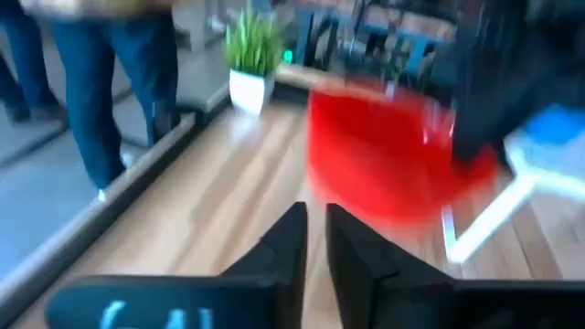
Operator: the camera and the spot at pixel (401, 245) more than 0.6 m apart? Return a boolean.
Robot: False
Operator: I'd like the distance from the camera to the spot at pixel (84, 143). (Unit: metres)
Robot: Approx. 1.105 m
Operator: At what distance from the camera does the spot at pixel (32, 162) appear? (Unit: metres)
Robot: Approx. 1.554 m
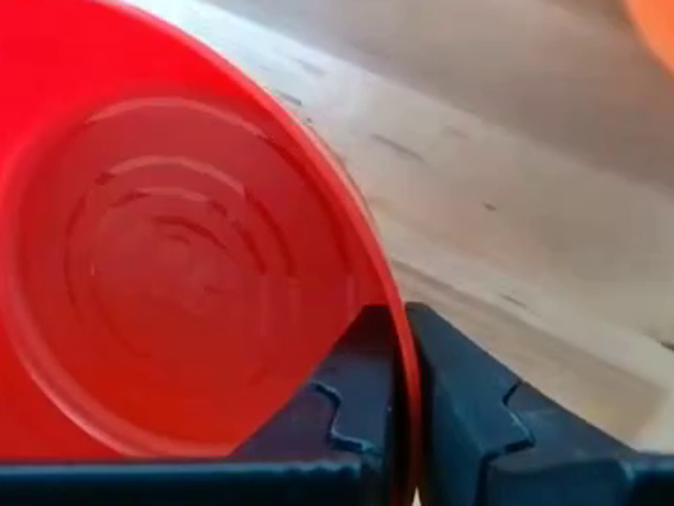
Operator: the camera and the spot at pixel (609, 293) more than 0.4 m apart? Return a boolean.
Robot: False
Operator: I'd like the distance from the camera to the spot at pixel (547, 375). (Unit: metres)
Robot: Approx. 0.231 m
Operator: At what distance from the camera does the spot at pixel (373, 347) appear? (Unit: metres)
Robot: Approx. 0.086 m
